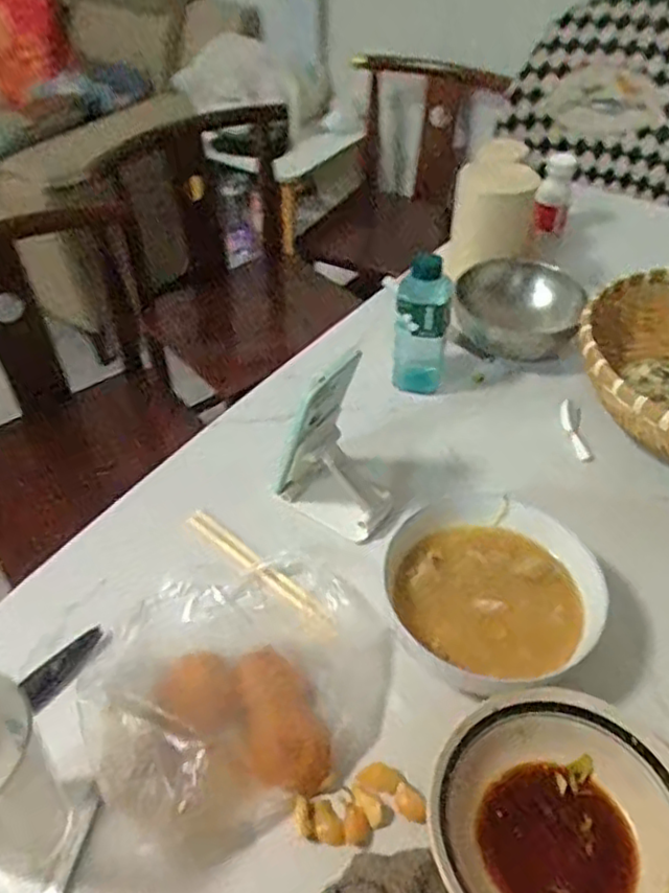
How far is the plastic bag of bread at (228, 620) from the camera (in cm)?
54.3
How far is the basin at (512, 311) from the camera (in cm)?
85.3
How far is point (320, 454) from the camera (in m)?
0.597
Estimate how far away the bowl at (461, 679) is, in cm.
58.1
